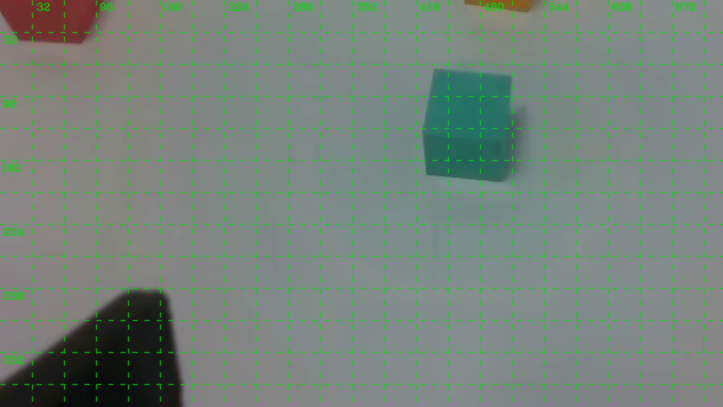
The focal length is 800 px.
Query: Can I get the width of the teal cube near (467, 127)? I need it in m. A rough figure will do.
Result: 0.04 m
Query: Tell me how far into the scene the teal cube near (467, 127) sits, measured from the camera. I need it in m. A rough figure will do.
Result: 0.39 m
